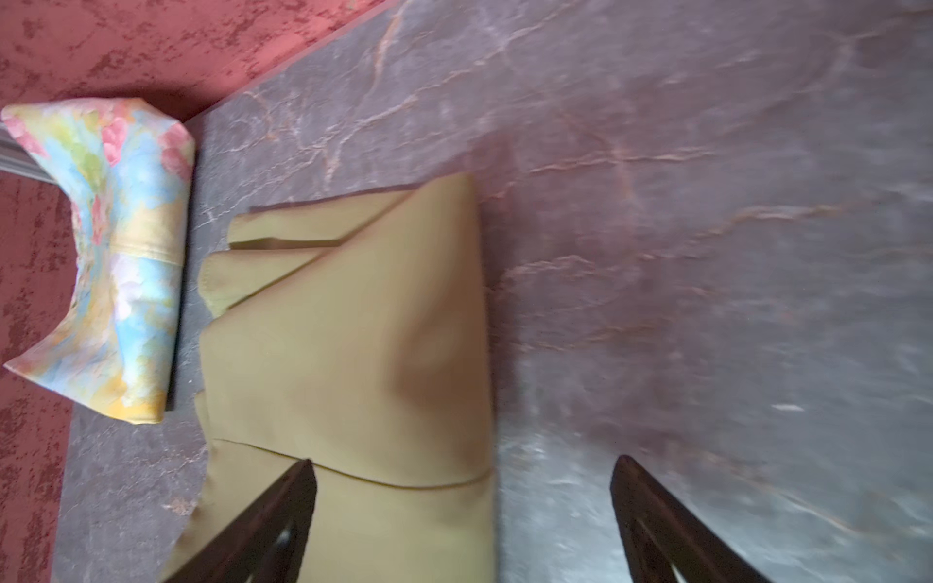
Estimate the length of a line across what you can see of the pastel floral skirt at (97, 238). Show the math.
Actual size ≈ 22.9 cm
Endpoints: (97, 98), (97, 412)
Size in the image = 412 - 98 = 314 px
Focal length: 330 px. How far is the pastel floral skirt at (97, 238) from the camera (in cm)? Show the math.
Depth = focal length × actual size / size in the image = 330 × 22.9 / 314 = 24.1 cm
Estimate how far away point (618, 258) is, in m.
0.128
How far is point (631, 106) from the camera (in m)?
0.132
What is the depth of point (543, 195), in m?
0.145
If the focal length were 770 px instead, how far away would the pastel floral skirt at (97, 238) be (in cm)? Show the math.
Depth = focal length × actual size / size in the image = 770 × 22.9 / 314 = 56.2 cm
